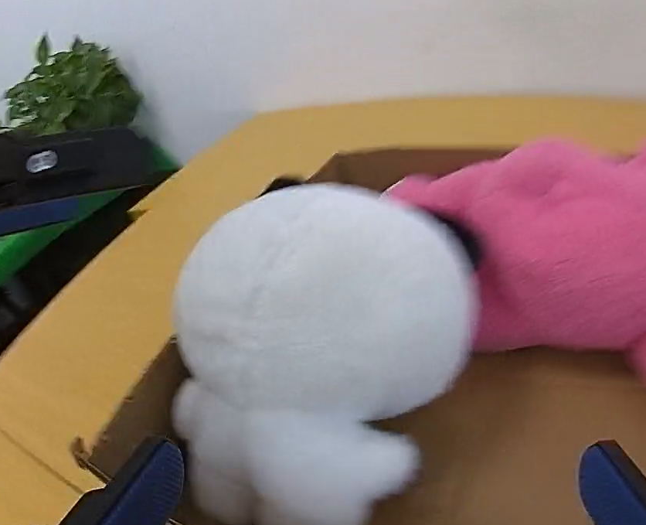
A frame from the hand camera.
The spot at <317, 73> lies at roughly 99 cm from the camera.
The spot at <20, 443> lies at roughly 35 cm from the camera.
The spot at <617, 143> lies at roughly 50 cm from the camera.
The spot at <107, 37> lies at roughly 111 cm from the camera.
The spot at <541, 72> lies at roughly 78 cm from the camera.
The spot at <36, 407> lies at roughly 39 cm from the camera.
